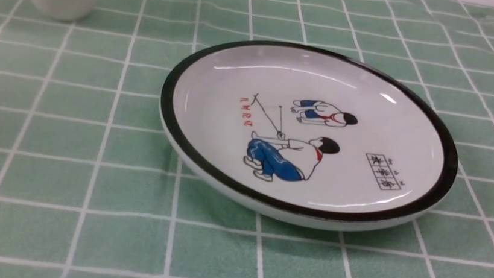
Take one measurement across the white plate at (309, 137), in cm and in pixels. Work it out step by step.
Real size ≈ 18.8 cm
Edges: (162, 93), (453, 180)
Apparent size = √((453 − 162)² + (180 − 93)²) = 304 px
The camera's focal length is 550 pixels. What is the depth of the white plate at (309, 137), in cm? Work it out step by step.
Distance from the camera = focal length × real size ÷ apparent size = 550 × 18.8 ÷ 304 = 34.0 cm
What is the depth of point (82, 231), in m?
0.284
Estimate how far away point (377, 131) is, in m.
0.387
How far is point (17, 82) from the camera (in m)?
0.367
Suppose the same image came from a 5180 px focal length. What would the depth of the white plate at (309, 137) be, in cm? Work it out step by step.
Distance from the camera = focal length × real size ÷ apparent size = 5180 × 18.8 ÷ 304 = 320.3 cm
